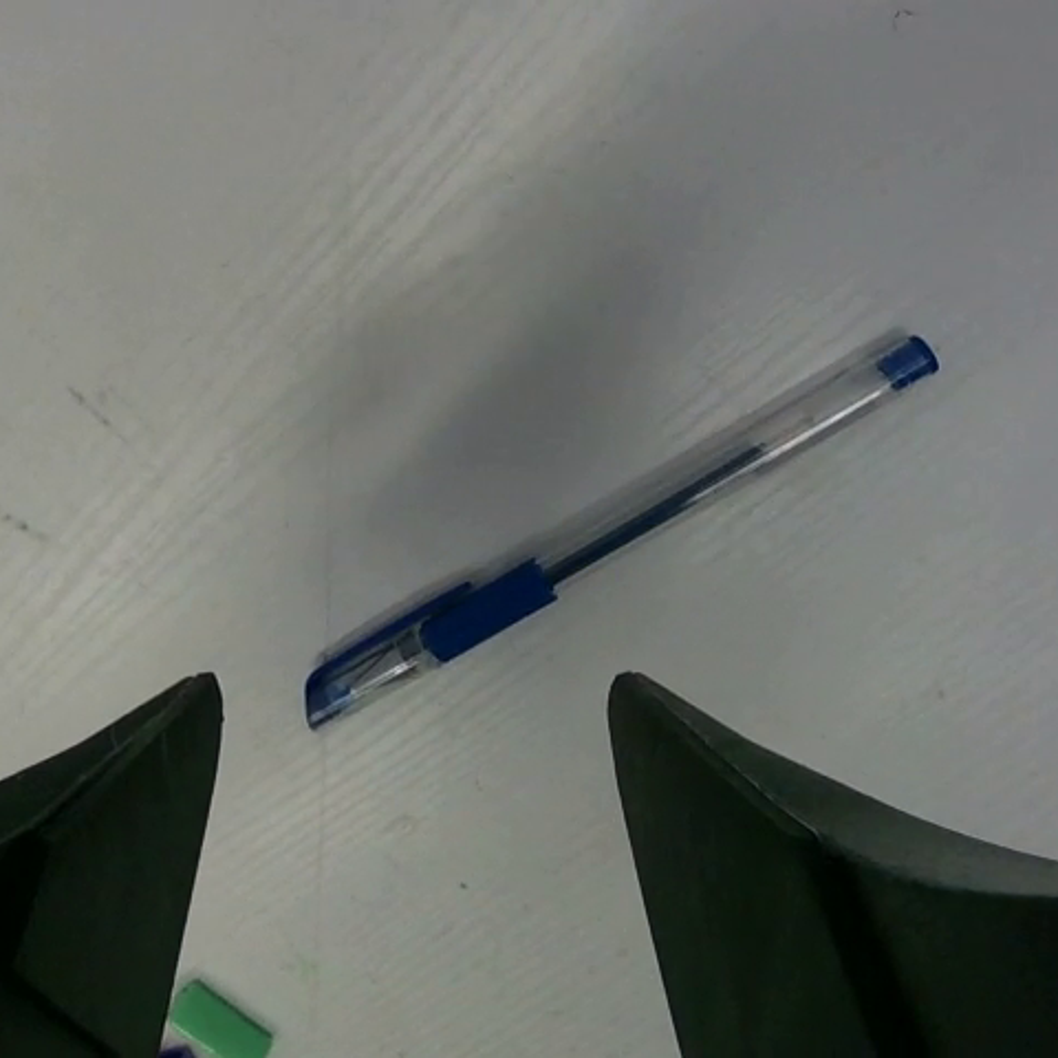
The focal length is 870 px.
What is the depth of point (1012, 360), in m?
0.16
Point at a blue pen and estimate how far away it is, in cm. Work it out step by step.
Position in the image: (463, 616)
Opposite edges: (307, 706), (929, 347)
Apparent span = sqrt((929 - 307)^2 + (706 - 347)^2) = 718 px
Real span: about 14.7 cm
Distance from the camera = focal length * real span / apparent span = 870 * 14.7 / 718 = 17.8 cm
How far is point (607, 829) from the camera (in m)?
0.21
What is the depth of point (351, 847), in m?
0.22
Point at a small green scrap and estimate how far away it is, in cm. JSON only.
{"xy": [199, 1015], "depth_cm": 24.0}
